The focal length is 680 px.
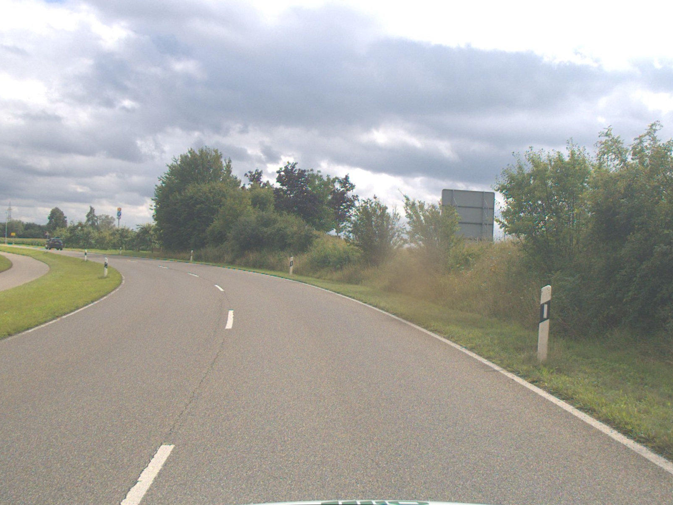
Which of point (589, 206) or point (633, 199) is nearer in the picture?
point (633, 199)

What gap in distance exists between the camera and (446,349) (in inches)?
415

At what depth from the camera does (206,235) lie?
6587cm

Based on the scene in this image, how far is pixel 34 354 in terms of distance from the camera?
1028cm

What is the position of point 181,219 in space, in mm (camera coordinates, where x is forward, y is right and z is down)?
(69528, -15916, -3246)

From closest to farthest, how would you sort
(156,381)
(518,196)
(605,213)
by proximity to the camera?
(156,381)
(605,213)
(518,196)

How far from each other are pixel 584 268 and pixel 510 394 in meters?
8.90

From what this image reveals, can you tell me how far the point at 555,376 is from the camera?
8031mm

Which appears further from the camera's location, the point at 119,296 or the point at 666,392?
the point at 119,296

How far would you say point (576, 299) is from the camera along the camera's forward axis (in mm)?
12542

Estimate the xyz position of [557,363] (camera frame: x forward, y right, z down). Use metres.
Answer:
(8.94, 2.91, 1.39)

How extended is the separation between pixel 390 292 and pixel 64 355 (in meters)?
15.4

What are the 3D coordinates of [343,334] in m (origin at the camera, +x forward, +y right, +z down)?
(12.40, 0.14, 1.43)

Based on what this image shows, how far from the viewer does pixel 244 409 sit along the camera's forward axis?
674 cm

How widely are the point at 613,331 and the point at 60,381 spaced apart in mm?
8498

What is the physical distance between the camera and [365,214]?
3249 cm

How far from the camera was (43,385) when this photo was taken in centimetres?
782

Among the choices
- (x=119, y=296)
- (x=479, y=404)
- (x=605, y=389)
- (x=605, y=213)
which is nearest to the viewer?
(x=479, y=404)

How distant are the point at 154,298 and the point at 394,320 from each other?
967 centimetres

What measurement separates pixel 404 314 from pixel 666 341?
6.62 meters

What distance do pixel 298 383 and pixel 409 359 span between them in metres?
2.30

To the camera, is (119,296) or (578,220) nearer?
(578,220)

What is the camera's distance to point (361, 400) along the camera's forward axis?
704cm
